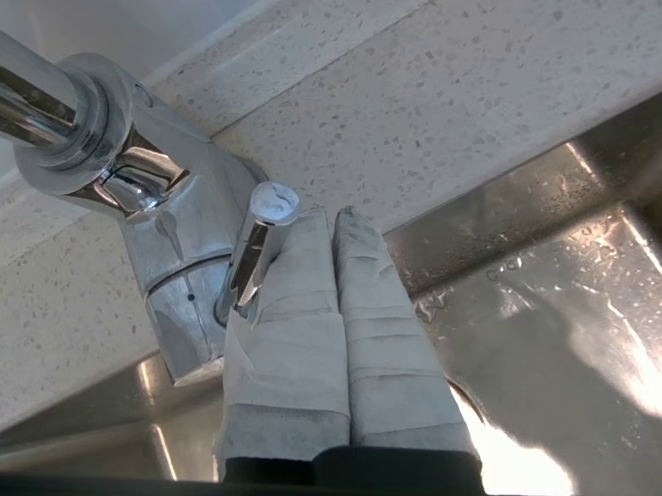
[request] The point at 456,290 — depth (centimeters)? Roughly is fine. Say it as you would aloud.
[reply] Forty-four centimetres
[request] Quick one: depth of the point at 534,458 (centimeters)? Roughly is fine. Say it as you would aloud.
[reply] Forty centimetres
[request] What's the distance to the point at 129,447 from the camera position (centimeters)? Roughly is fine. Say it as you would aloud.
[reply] Forty-one centimetres
